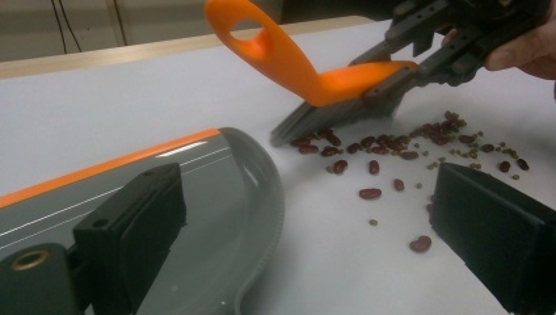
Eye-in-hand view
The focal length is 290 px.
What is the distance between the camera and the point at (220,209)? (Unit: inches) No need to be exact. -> 8 inches
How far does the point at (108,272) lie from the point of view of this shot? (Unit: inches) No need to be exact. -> 2 inches
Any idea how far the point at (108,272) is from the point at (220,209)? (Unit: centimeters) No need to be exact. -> 13 centimeters
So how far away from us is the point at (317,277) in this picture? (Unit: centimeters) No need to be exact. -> 16 centimeters
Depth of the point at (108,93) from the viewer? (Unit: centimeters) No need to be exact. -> 28 centimeters
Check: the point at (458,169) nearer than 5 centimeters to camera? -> nope
